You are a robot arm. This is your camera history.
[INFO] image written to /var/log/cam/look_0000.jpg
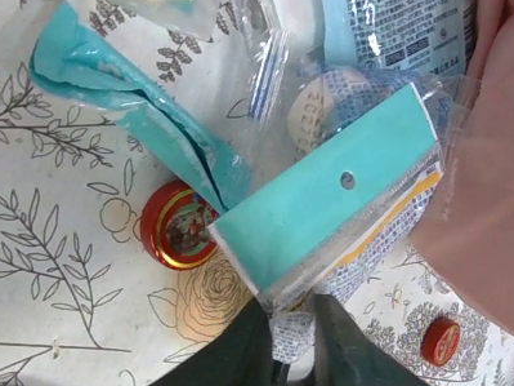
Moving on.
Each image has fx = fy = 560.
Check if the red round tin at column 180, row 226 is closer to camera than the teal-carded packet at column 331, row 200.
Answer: Nope.
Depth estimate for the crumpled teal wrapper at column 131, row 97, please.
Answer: 13.6 centimeters.
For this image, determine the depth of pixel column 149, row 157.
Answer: 15.6 centimeters.
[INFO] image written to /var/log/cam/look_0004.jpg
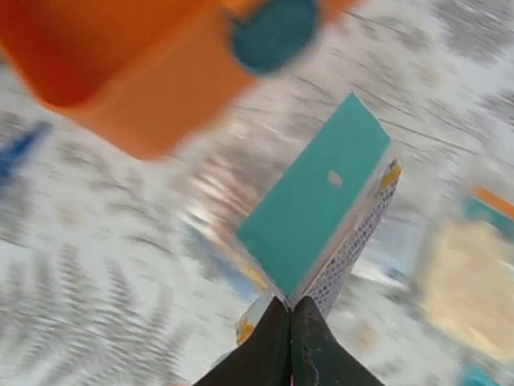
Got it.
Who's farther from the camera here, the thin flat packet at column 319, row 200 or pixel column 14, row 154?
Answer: Pixel column 14, row 154.
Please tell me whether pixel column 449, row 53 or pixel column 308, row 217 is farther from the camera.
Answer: Pixel column 449, row 53.
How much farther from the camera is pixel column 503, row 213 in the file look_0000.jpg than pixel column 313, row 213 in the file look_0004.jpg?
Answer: 3.9 centimeters.
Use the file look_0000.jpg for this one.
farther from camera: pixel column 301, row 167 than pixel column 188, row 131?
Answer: Nope.
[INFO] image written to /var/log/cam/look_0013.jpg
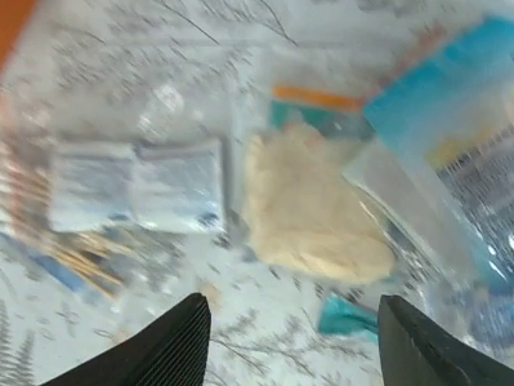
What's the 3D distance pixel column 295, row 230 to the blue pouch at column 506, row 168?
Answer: 10.7 centimeters.
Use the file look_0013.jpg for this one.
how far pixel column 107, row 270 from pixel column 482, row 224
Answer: 20.7 centimeters.
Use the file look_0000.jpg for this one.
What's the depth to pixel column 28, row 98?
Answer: 13.3 centimeters.
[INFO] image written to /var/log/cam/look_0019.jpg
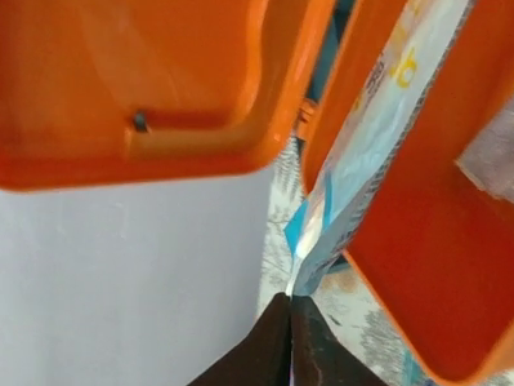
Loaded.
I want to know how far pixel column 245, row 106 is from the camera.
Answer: 29.9 centimeters.
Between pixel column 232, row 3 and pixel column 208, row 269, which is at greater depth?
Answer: Pixel column 208, row 269.
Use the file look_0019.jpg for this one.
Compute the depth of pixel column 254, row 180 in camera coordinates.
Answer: 65.2 centimeters.
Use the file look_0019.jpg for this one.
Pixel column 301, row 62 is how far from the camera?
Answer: 28.7 centimeters.
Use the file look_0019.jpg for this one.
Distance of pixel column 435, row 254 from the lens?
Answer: 28.2 centimeters.
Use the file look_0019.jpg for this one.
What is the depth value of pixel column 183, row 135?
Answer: 28.8 centimeters.
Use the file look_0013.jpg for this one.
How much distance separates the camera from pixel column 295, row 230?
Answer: 28.6 centimeters.
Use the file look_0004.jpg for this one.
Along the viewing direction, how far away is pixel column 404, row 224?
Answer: 34.6 centimeters.
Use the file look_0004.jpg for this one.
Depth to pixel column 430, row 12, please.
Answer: 38.1 centimeters.
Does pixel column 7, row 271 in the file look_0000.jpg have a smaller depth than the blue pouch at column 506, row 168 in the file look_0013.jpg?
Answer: Yep.
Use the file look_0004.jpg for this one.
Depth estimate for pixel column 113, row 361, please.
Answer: 36.5 centimeters.
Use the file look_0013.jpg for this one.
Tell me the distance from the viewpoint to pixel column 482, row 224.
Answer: 26.1 centimeters.
